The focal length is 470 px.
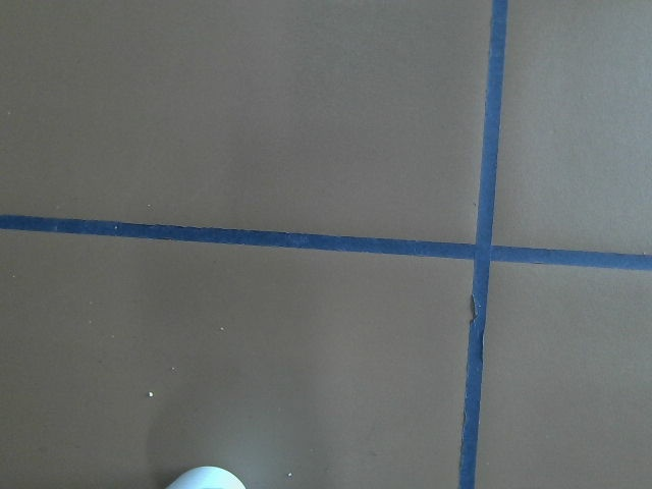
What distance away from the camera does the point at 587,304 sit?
308 mm

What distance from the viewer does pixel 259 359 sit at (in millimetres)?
316

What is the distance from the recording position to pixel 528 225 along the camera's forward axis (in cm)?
30.9

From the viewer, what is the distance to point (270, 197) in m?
0.32

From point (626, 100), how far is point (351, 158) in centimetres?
18.2

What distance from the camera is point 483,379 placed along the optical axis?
1.020 feet

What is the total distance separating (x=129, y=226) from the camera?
31.8 cm

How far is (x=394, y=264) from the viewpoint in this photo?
0.31m

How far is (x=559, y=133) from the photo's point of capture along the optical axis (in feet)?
1.01

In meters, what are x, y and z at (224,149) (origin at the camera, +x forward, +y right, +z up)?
(0.316, -0.069, 0.063)

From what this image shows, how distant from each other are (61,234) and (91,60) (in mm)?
120

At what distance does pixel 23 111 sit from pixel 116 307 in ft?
0.48

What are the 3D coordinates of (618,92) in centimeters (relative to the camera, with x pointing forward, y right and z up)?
(30.6, 19.0, 9.9)

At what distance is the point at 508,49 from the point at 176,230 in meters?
0.25

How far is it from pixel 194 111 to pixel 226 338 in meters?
0.15

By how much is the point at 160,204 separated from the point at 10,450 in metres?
0.20

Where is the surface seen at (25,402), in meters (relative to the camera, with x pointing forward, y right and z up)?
(0.322, -0.207, -0.110)

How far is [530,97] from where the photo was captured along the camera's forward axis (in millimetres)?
309
